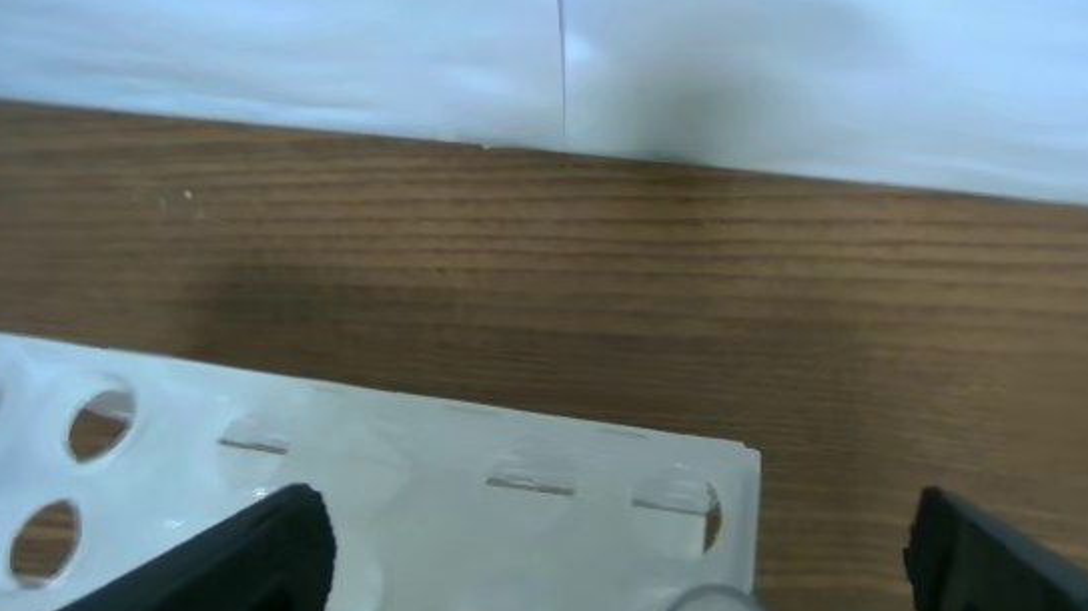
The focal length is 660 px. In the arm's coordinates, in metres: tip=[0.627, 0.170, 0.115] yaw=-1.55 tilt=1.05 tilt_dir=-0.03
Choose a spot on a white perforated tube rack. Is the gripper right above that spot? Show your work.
White perforated tube rack: pixel (533, 527)
Where the gripper would land: (619, 550)
Gap right in the picture ~ -0.017 m
Gap up in the picture ~ 0.004 m
Picture right, in the arm's axes = (cos(yaw), sin(yaw)) = (cos(-1.55), sin(-1.55)) = (0.021, -1.000)
Picture up, in the arm's axes = (-sin(yaw), cos(yaw)) = (1.000, 0.021)
Move = gap right * picture right + gap up * picture up = -0.017 * (0.021, -1.000) + 0.004 * (1.000, 0.021) = (0.004, 0.017) m
Target = tip + move = (0.627, 0.170) + (0.004, 0.017) = (0.631, 0.187) m
Distance to move = sqrt(0.004**2 + 0.017**2) = 0.017 m
Lined up (within 0.02 m)? 0.017 < 0.02, so yes
